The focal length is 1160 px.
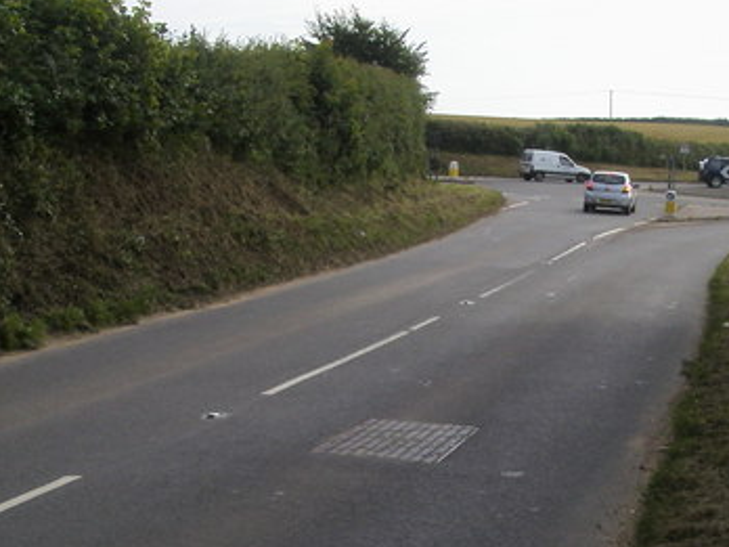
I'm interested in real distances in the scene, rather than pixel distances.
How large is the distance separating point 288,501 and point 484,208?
30.8 meters

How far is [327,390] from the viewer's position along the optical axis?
36.9 feet

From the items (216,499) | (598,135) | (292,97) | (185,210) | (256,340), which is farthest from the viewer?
(598,135)

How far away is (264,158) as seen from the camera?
24.6 meters

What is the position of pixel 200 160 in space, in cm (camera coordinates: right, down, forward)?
(-305, -210, 2196)

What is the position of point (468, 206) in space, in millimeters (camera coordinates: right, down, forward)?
(3241, -2087, 36136)

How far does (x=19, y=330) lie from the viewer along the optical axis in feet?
44.8

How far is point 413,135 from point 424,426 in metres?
26.6

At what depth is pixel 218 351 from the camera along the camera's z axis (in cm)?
1355

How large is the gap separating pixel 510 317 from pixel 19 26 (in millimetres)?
7771

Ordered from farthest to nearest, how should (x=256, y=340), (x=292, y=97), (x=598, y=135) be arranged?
(x=598, y=135), (x=292, y=97), (x=256, y=340)

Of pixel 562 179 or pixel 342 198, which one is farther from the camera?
pixel 562 179

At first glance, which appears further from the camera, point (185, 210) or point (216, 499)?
point (185, 210)

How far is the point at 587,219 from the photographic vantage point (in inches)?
1476

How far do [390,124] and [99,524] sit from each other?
26.6m

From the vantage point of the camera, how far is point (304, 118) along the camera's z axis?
27.1 m

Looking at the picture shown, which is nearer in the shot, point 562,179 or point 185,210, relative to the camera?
point 185,210

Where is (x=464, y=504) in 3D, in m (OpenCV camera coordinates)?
(0.66, 1.53, 7.61)

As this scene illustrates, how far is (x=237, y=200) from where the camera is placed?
2216 centimetres

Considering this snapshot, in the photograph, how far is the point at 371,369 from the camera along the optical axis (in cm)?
1239

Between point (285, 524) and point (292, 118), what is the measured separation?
19550 mm

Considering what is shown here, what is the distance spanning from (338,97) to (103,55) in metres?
11.3

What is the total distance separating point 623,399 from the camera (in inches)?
433
